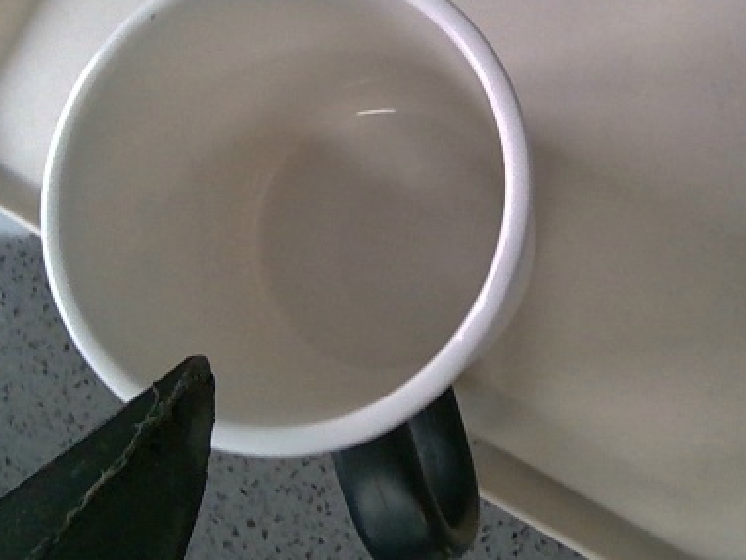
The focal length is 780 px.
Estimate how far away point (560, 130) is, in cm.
22.5
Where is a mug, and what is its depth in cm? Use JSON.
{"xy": [288, 169], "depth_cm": 23.2}
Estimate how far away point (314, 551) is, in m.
0.215
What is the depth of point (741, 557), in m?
0.199
